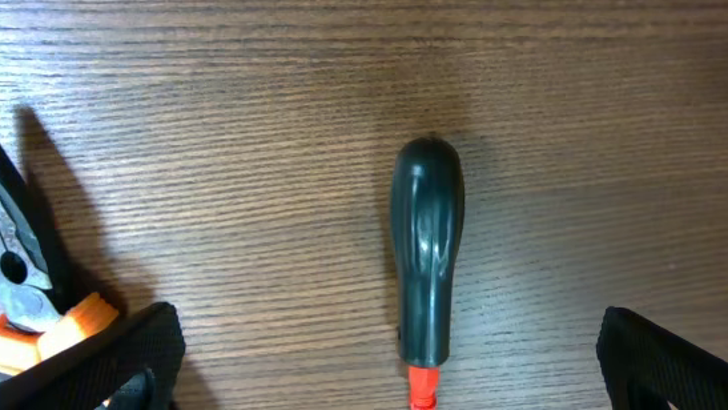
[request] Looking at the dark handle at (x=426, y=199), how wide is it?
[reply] 1.9 centimeters
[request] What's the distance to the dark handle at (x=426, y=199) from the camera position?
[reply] 12.8 centimeters
